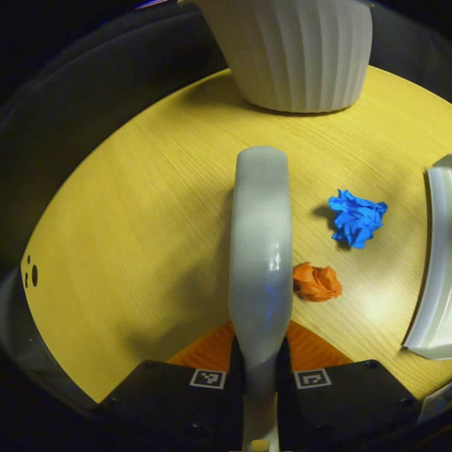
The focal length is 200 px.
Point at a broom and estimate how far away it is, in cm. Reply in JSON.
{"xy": [260, 252], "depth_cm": 10.6}
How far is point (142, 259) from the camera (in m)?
0.17
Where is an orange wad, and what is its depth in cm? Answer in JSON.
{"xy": [317, 282], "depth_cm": 12.7}
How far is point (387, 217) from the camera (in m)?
0.14
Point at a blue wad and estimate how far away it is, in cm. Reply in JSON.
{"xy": [356, 218], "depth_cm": 13.3}
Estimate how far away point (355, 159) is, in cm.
16.3
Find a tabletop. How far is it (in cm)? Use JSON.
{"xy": [137, 238], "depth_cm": 17.5}
